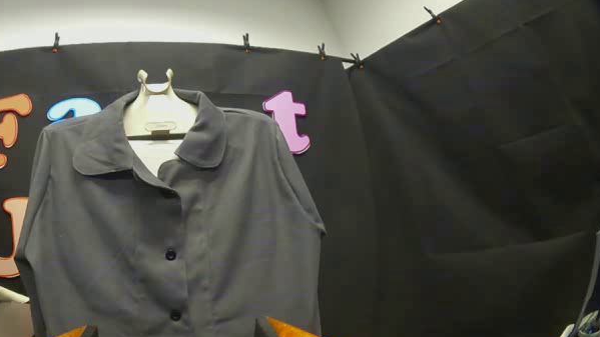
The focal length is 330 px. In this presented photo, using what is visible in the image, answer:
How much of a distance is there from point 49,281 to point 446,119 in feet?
4.758

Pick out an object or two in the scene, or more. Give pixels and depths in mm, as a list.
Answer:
- mannequin (159, 113): 503 mm

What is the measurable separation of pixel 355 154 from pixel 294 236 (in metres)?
1.114

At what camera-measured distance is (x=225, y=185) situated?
48.6 centimetres

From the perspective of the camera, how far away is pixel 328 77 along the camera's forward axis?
65.02 inches

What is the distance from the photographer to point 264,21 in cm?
224.8

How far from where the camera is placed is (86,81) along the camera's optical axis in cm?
101.2

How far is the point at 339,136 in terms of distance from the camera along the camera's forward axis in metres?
1.535

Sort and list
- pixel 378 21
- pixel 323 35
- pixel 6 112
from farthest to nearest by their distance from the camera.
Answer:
1. pixel 323 35
2. pixel 378 21
3. pixel 6 112

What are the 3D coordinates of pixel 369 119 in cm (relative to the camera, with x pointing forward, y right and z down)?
(165.1, 36.8, -28.2)

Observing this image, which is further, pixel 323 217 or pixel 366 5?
pixel 366 5

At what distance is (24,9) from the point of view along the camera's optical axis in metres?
1.292

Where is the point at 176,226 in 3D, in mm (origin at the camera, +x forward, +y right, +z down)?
(422, -167, 92)

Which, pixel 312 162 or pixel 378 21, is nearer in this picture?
pixel 312 162

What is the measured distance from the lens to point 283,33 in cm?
229.4

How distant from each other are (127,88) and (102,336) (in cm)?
105.9

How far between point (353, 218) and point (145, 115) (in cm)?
111.4

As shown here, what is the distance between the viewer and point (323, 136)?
4.871 ft
